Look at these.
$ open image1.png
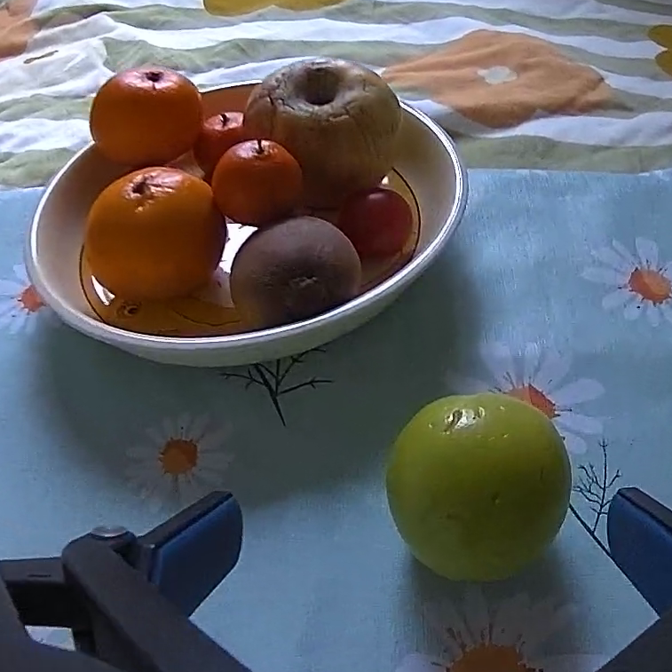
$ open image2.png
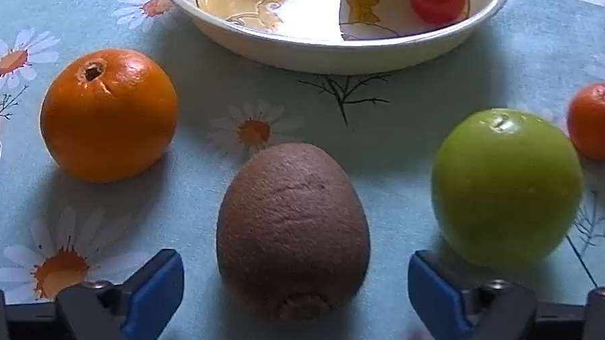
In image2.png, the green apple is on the right.
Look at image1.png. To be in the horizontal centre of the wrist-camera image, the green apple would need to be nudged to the left.
